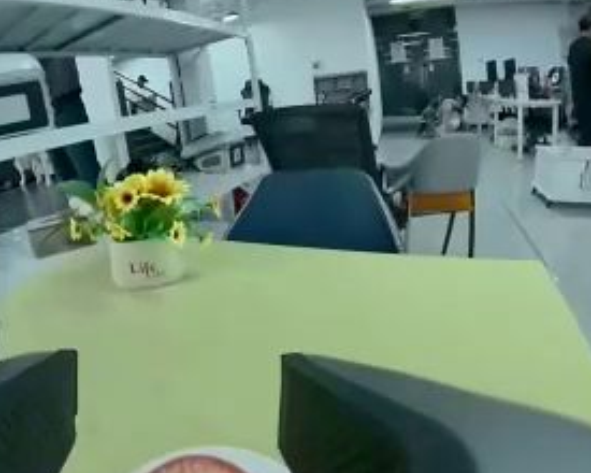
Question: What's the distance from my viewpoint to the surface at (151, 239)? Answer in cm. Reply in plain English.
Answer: Along the camera's viewing axis, the surface at (151, 239) is 44.3 centimetres out.

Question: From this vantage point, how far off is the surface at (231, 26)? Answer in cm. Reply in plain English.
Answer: The distance between the camera and the surface at (231, 26) comes out to 158.3 centimetres.

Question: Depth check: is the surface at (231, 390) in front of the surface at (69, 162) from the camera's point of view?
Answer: yep

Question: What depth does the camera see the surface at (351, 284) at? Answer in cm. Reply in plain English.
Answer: In camera coordinates, the surface at (351, 284) has a depth of 47.4 centimetres.

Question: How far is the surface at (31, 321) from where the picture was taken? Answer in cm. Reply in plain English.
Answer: The surface at (31, 321) sits 36.0 centimetres from the camera.

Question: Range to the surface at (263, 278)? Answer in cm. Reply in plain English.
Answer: The estimated depth of the surface at (263, 278) from the camera is 49.5 centimetres.

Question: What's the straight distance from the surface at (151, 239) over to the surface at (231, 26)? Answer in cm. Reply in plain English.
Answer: The straight-line distance between the surface at (151, 239) and the surface at (231, 26) is 163.5 centimetres.

